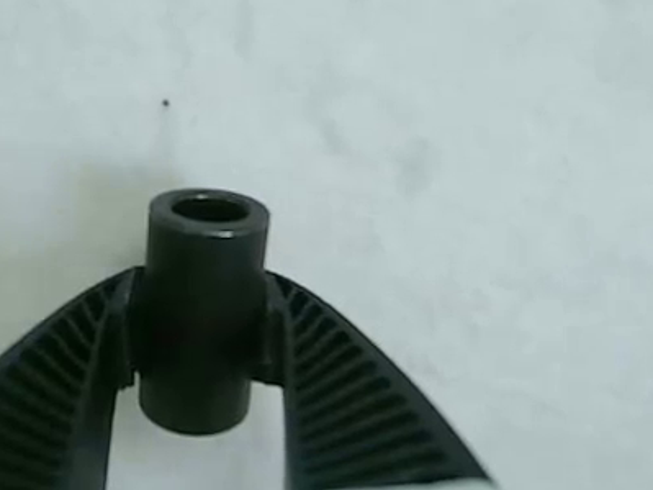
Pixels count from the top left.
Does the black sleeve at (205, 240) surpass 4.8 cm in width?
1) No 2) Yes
1)
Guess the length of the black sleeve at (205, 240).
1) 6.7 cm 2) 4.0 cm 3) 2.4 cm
2)
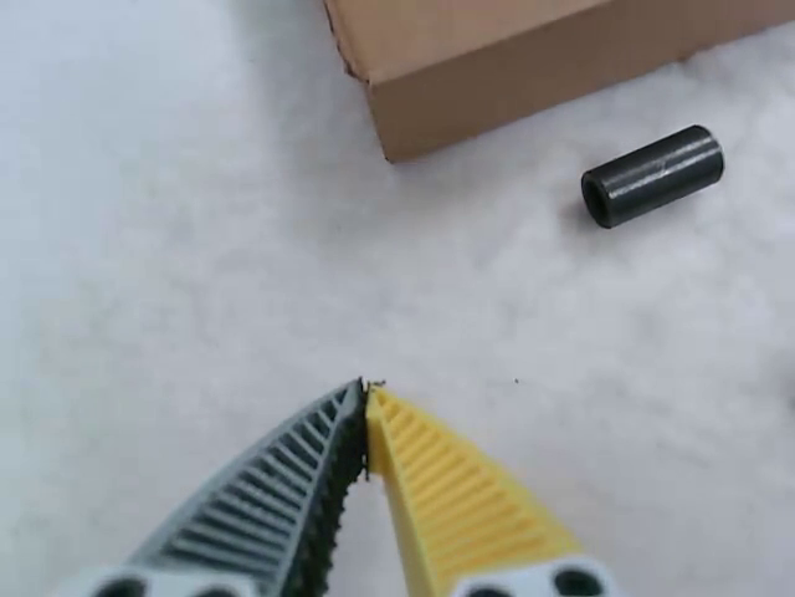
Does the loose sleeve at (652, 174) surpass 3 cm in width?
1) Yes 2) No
2)
